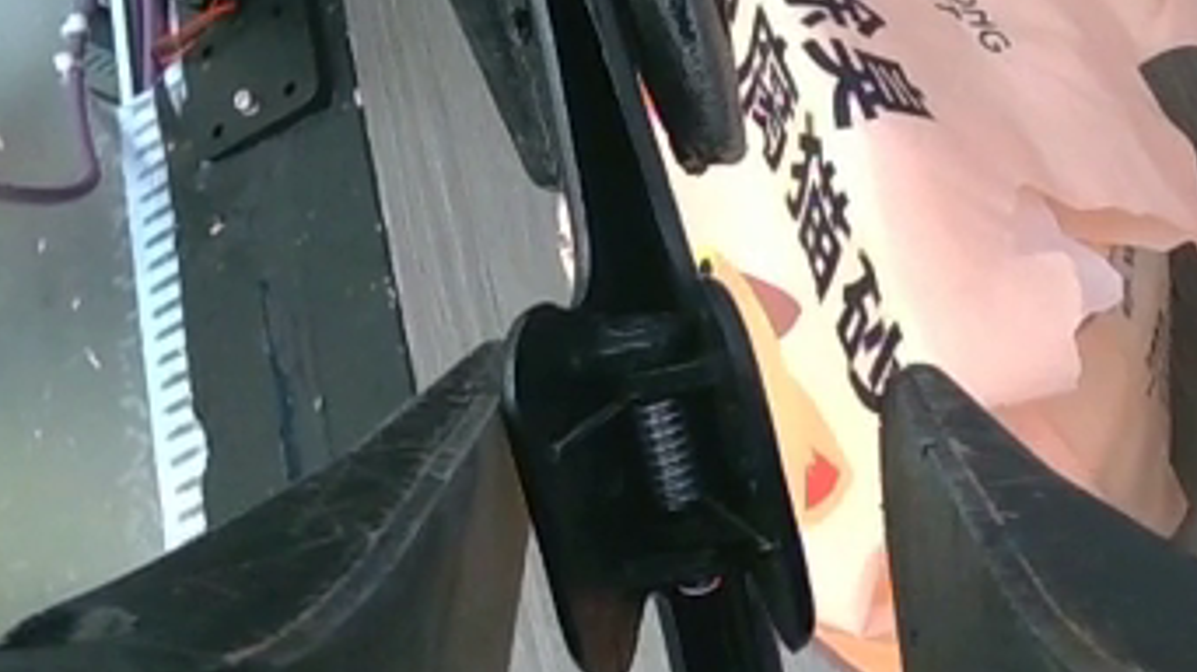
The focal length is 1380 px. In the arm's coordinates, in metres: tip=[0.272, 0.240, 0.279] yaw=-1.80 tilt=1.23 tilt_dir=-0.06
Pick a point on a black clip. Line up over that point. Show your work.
Black clip: at (635, 390)
Spot straight below the gripper: (703, 381)
Error right in the picture ≈ 0.002 m
Error up in the picture ≈ -0.004 m
Picture right, in the arm's axes = (cos(yaw), sin(yaw)) = (cos(-1.80), sin(-1.80)) = (-0.227, -0.974)
Picture up, in the arm's axes = (-sin(yaw), cos(yaw)) = (0.974, -0.227)
Move = error right · picture right + error up · picture up = 0.002 · (-0.227, -0.974) + (-0.004) · (0.974, -0.227) = (-0.004, -0.001) m
New position = tip + move = (0.272, 0.240) + (-0.004, -0.001) = (0.268, 0.239) m
Length of the move = √((-0.004)² + (-0.001)²) = 0.004 m
Lined up before the move (within 0.02 m)? 0.004 < 0.02, so yes
